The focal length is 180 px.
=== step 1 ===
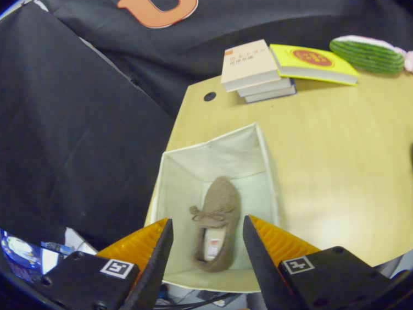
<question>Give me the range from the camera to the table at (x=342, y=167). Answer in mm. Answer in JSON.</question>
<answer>{"value_mm": 307}</answer>
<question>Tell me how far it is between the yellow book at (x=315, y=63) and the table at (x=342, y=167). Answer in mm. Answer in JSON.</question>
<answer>{"value_mm": 345}</answer>
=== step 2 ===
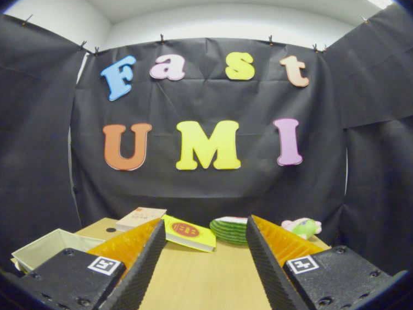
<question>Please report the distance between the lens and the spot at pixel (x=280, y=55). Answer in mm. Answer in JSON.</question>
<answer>{"value_mm": 979}</answer>
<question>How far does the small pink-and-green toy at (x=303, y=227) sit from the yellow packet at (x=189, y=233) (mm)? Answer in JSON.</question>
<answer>{"value_mm": 491}</answer>
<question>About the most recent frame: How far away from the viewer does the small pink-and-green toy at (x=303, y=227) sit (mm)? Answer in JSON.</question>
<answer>{"value_mm": 604}</answer>
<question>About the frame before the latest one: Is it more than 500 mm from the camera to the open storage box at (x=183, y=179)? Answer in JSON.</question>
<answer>{"value": false}</answer>
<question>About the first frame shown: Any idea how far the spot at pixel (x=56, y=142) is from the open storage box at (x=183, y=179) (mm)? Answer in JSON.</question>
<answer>{"value_mm": 686}</answer>
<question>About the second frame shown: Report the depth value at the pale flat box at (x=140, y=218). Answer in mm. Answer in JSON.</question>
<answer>{"value_mm": 732}</answer>
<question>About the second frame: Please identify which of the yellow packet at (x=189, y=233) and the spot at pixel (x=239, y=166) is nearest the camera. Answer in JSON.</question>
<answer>{"value": "yellow packet at (x=189, y=233)"}</answer>
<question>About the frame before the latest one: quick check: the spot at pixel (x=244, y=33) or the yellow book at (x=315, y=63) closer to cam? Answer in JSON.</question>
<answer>{"value": "yellow book at (x=315, y=63)"}</answer>
